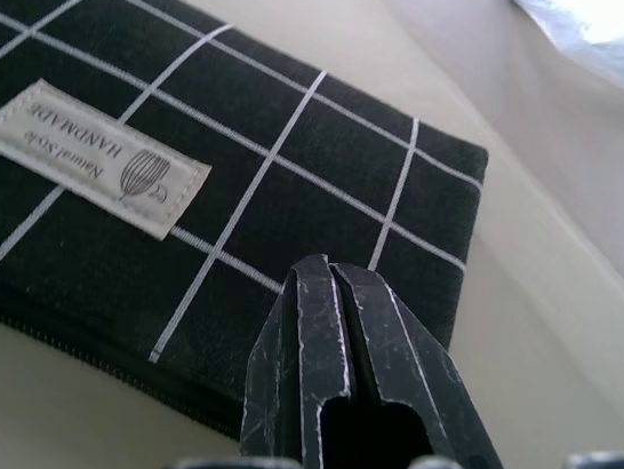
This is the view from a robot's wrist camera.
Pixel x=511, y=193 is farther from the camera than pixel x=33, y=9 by 63 millimetres.
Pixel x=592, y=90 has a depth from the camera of 251 millimetres.
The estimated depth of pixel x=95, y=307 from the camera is 97 millimetres.
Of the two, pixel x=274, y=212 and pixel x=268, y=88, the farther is pixel x=268, y=88.
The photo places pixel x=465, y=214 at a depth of 153 millimetres.
